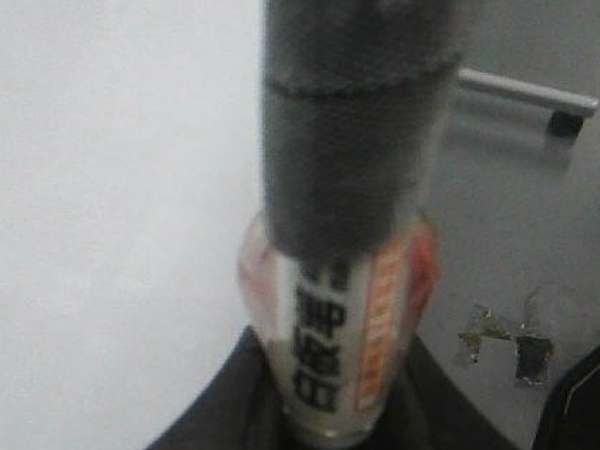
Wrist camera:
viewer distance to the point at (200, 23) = 35.4cm
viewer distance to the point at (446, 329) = 107.7cm
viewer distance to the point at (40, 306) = 31.4cm
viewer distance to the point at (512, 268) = 110.5cm
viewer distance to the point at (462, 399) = 9.3cm
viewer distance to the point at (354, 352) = 8.9cm
